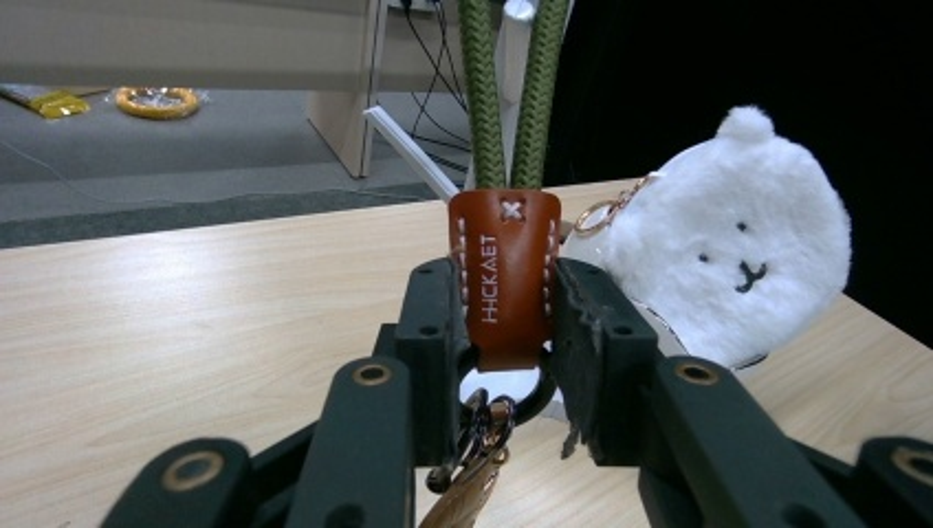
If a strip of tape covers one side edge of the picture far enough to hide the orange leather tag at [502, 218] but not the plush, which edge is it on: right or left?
Left
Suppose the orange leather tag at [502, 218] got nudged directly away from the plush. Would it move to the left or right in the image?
Left
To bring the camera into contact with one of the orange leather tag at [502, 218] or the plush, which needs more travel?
The plush
